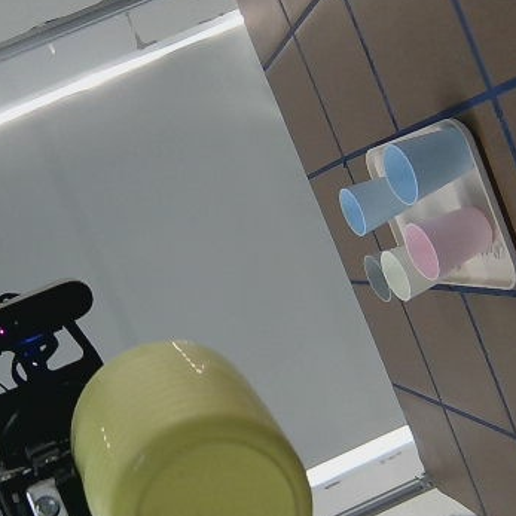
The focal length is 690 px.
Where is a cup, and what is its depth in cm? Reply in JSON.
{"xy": [440, 243], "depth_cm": 83.6}
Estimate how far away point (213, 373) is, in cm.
20.9
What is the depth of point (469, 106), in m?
0.789
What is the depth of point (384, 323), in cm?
139.2
